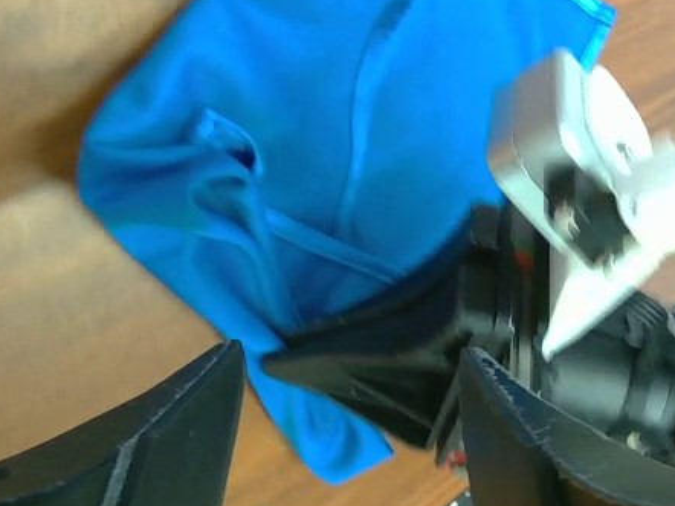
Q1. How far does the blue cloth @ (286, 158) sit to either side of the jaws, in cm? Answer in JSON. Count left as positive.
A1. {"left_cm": 3.0}

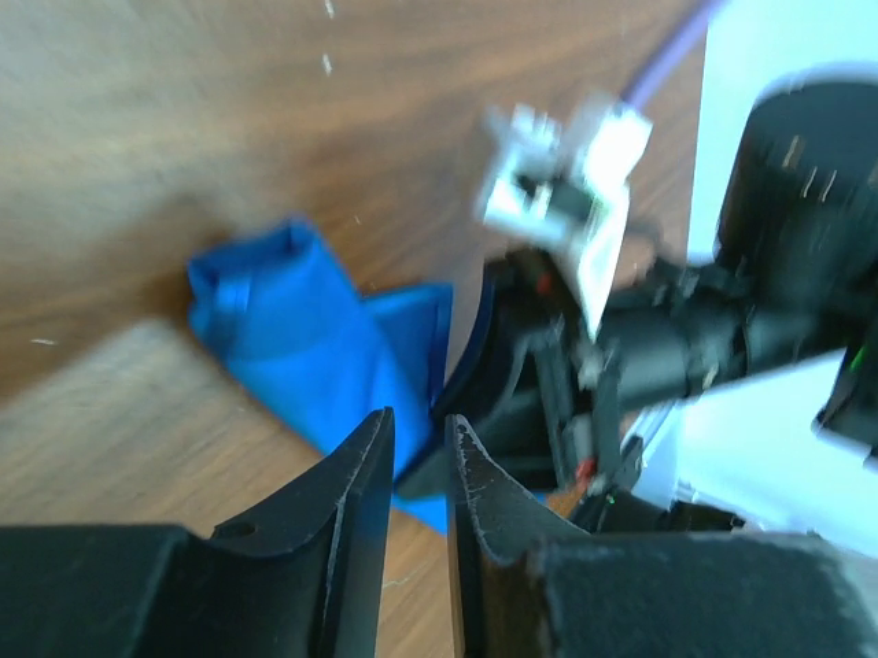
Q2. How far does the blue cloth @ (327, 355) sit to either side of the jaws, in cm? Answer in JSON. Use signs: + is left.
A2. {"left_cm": 3.6}

